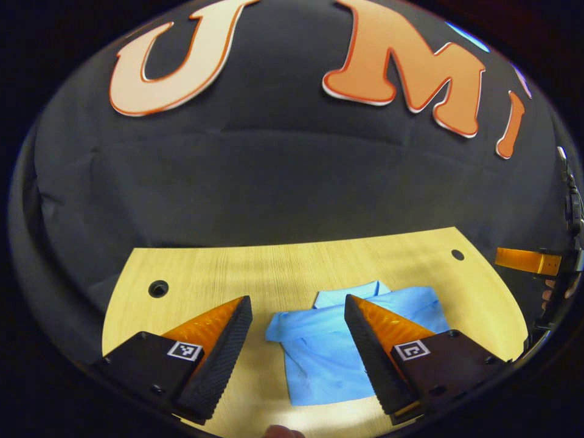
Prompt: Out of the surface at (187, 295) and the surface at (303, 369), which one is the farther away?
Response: The surface at (187, 295)

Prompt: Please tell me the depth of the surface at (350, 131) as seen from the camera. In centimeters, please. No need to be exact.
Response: 28 centimeters

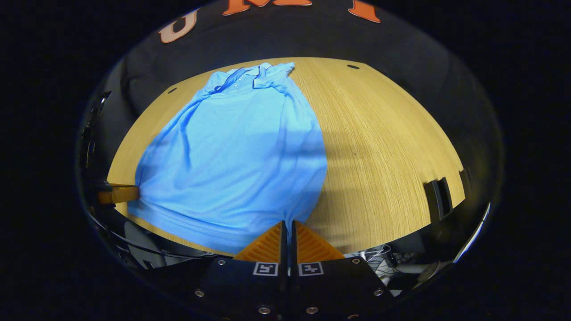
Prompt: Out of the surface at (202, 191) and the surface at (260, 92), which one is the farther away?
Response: The surface at (260, 92)

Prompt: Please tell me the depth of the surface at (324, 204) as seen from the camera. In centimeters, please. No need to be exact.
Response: 14 centimeters

